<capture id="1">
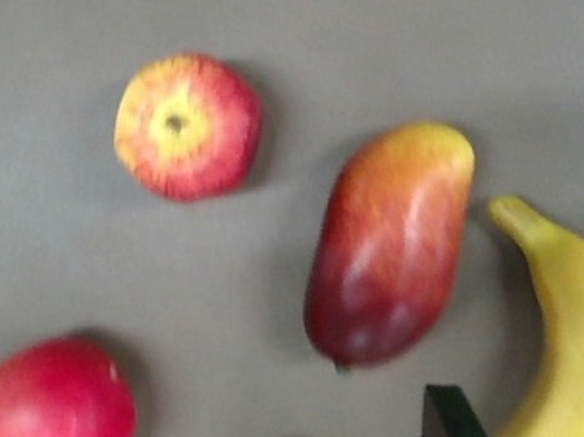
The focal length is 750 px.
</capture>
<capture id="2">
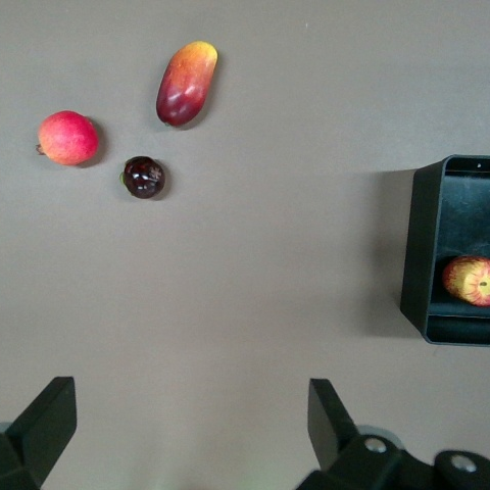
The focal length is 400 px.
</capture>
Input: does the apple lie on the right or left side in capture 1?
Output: left
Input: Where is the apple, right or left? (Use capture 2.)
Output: right
